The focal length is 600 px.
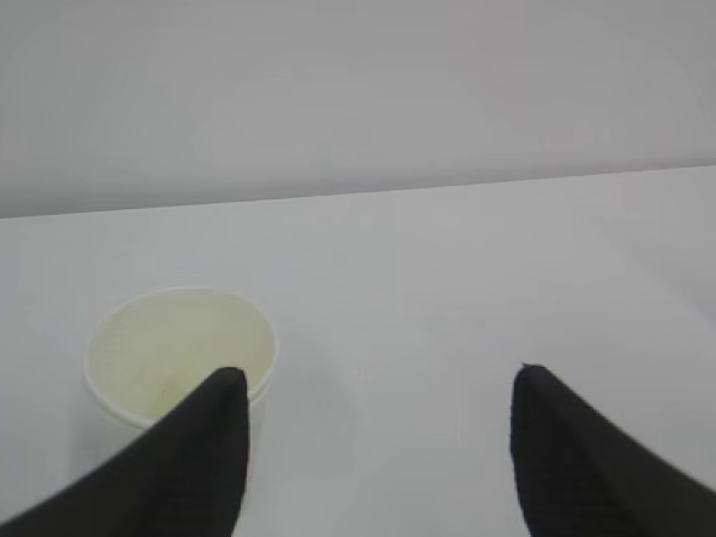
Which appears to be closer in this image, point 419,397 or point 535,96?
point 419,397

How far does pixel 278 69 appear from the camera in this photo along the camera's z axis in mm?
458

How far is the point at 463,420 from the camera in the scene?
1.037 ft

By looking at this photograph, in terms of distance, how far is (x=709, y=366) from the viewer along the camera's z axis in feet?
1.236

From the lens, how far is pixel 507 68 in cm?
52.4

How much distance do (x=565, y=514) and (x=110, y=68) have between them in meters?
0.424

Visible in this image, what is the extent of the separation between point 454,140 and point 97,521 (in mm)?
522

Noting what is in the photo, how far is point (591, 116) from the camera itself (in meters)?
0.591

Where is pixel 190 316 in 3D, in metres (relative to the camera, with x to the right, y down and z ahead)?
(-0.071, 0.020, 0.255)

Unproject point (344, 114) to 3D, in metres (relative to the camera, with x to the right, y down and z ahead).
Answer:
(-0.011, -0.129, 0.500)

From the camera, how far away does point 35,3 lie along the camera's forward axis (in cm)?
37.9

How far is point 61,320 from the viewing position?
348mm

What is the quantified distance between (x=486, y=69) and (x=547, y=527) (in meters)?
0.480

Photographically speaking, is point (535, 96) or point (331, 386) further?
point (535, 96)

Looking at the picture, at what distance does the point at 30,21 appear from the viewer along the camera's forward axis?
15.14 inches

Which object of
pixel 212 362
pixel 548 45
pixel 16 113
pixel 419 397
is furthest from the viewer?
pixel 548 45

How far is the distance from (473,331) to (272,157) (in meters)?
0.233

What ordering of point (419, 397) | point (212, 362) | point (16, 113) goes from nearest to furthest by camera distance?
point (212, 362) < point (419, 397) < point (16, 113)

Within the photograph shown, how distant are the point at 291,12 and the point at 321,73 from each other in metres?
0.053

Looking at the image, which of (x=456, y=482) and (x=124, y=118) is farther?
(x=124, y=118)

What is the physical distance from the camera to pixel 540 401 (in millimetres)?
102

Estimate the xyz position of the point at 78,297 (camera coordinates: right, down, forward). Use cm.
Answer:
(-16.8, 1.7, 36.7)

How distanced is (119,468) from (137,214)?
0.403 meters
